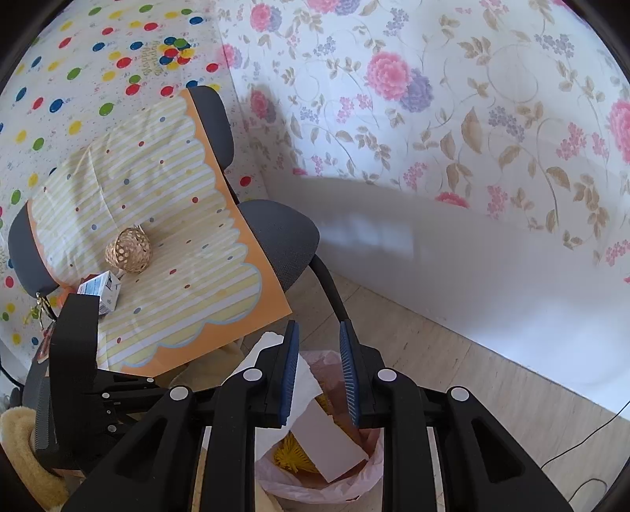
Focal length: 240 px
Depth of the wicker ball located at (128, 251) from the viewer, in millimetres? about 370 mm
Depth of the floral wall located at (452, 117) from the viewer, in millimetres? about 331 mm
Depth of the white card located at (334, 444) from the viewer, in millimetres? about 370 mm
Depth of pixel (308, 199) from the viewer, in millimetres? about 817 mm
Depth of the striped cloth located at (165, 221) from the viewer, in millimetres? about 502 mm
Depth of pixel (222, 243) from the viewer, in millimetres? about 398 mm
